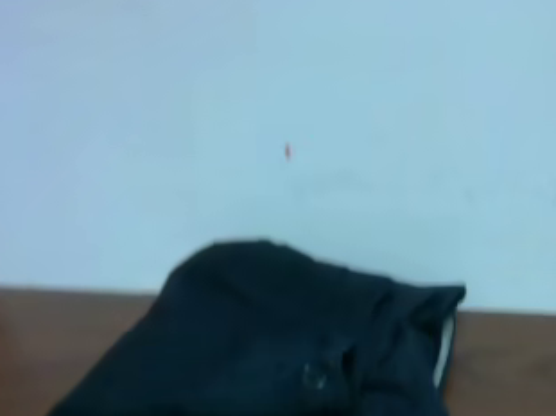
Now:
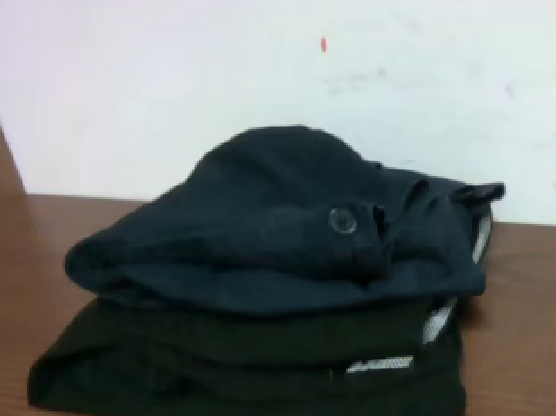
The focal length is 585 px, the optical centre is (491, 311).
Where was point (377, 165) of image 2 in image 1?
[343, 271]
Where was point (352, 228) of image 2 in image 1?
[322, 382]
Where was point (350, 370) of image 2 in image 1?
out of view
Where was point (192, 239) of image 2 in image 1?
[169, 398]
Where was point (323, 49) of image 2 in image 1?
[287, 156]
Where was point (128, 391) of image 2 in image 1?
out of view
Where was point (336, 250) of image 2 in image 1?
[307, 403]
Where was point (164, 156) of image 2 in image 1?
[128, 252]
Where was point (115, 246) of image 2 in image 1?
[94, 412]
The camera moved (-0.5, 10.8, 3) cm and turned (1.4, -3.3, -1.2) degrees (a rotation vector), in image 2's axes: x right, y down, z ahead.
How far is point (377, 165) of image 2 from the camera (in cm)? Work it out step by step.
Same point in image 1: (343, 271)
Lens distortion: small
With the camera's turn undone = (343, 271) rotated by (-1.4, 3.3, 1.2) degrees = (379, 283)
Disparity in y = 283 - 165 = 118 px
Pixels from centre = 283 - 311 = -28 px
Depth = (focal length * move down - pixels from centre * move ahead) / disparity = (585 * 10.8 - (-28) * 3) / 118 = (6318 - (-84)) / 118 = 6402 / 118 = 54.3 cm
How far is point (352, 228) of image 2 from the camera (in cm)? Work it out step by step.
Same point in image 1: (322, 382)
Lens distortion: small
With the camera's turn undone = (322, 382) rotated by (-1.4, 3.3, 1.2) degrees = (356, 392)
Disparity in y = 392 - 228 = 164 px
Pixels from centre = 392 - 311 = 81 px
Depth = (focal length * move down - pixels from centre * move ahead) / disparity = (585 * 10.8 - 81 * 3) / 164 = (6318 - 243) / 164 = 6075 / 164 = 37.0 cm
